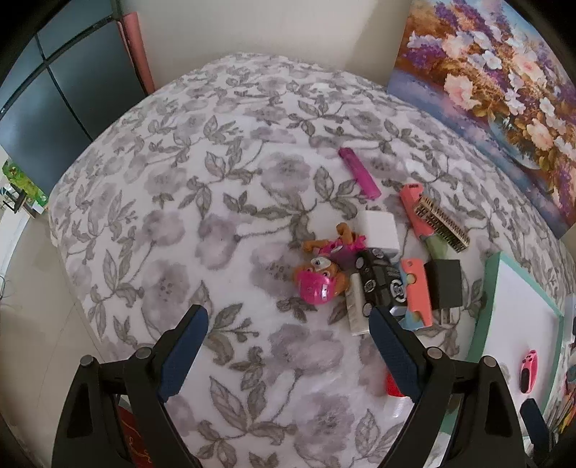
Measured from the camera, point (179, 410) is 6 inches away.
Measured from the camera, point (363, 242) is 8 inches away.
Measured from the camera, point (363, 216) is 8 inches away.
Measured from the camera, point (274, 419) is 6 inches away.
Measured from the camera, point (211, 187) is 10 inches away.
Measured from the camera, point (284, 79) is 15 inches away.
